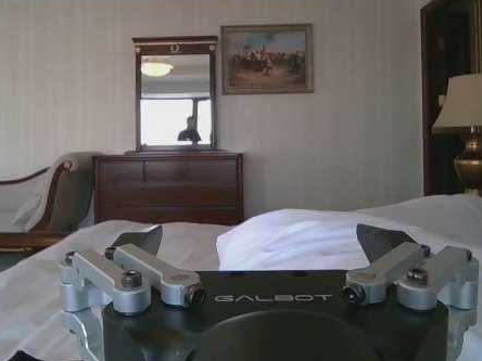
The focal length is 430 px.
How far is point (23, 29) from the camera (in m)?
3.64
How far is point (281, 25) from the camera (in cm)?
358.1
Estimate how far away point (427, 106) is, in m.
3.41
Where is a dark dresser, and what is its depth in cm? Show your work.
Location: (142, 187)
Opposite edges: (94, 188), (242, 188)
Apparent span = 242 - 94 = 148 px
Real span: about 109.0 cm
Depth = focal length * real span / apparent span = 430 * 109.0 / 148 = 316.7 cm
